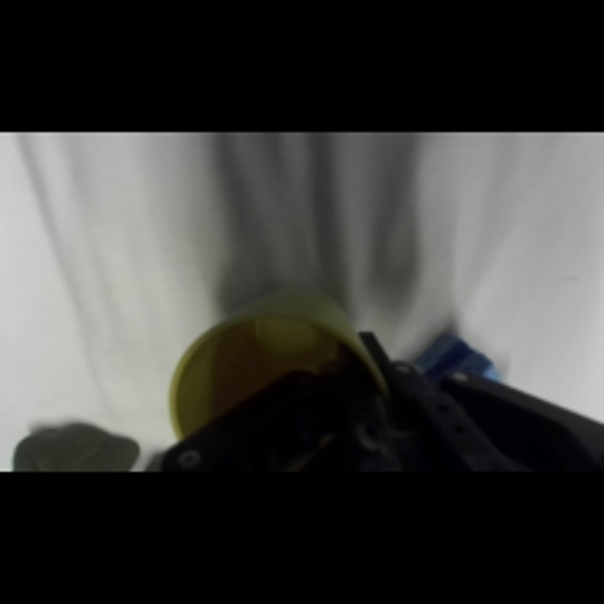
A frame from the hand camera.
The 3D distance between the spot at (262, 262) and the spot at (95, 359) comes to 11.6 cm.
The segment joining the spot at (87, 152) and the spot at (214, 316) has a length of 10.4 cm.
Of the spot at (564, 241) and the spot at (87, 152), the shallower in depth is the spot at (87, 152).
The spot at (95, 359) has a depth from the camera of 19.4 cm.
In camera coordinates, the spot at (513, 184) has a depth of 17.9 cm.
